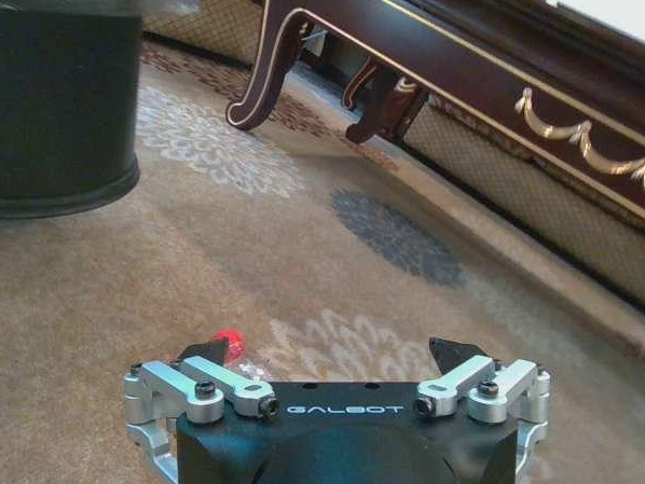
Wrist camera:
Can you tell if the spot at 557,50 is more than 40 cm away from the camera?
[1] No [2] Yes
-> 2
Please tell me the depth of the spot at 381,116 as seen from the camera.
[1] 461.5 cm [2] 230.7 cm [3] 163.1 cm [4] 326.3 cm
-> 3
Quick one: the spot at 320,77 nearer the lens than the spot at 242,317?
[1] No [2] Yes
-> 1
How much deeper does the spot at 551,253 sit in the image than the spot at 33,427?
[1] 155.2 cm [2] 254.9 cm
-> 1
Give the depth of the spot at 139,481 relative to the camera.
[1] 12.9 cm [2] 19.2 cm [3] 8.6 cm [4] 28.6 cm
-> 4
Judging from the image, how far is the spot at 242,317 from the spot at 139,481?
[1] 31.0 cm [2] 21.8 cm
-> 2
What's the spatial distance between the spot at 551,253 and the spot at 320,77?
[1] 179.5 cm [2] 376.4 cm
-> 1
